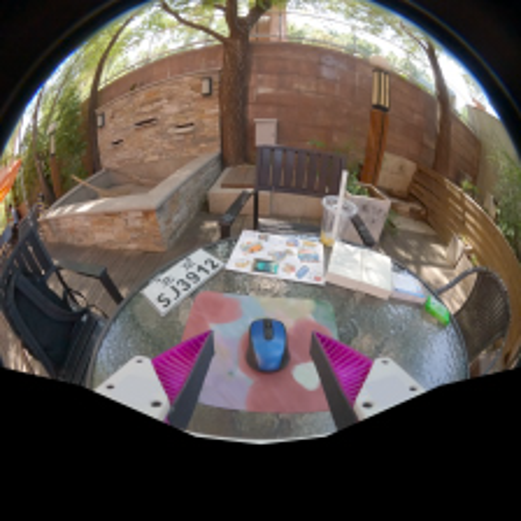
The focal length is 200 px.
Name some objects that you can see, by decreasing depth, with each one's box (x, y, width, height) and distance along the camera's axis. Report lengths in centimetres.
black metal chair: [219, 147, 158, 100], 98.3 cm
clear plastic cup: [321, 195, 37, 52], 47.3 cm
sticker sheet: [226, 230, 97, 56], 46.5 cm
white book: [326, 242, 67, 58], 39.7 cm
white license plate: [142, 249, 81, 67], 38.5 cm
white book: [391, 272, 35, 33], 37.0 cm
blue computer mouse: [247, 319, 41, 53], 26.0 cm
colorful mouse pad: [184, 291, 153, 121], 25.0 cm

